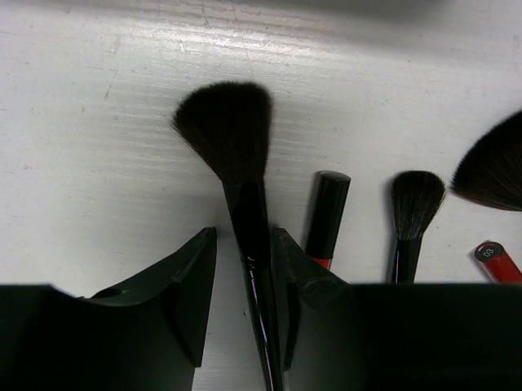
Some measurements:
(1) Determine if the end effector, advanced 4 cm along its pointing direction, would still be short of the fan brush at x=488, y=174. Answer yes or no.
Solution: no
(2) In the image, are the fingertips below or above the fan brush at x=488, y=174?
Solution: In the image, the fingertips are below the fan brush at x=488, y=174.
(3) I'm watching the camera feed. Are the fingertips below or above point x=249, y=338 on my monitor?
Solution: In the 2D image, the fingertips are above point x=249, y=338.
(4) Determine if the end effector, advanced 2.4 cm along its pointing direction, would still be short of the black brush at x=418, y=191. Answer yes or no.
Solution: no
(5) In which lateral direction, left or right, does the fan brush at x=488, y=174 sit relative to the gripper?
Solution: Looks like right.
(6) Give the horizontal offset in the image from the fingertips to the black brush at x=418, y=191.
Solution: It comes to 0.078 m right.
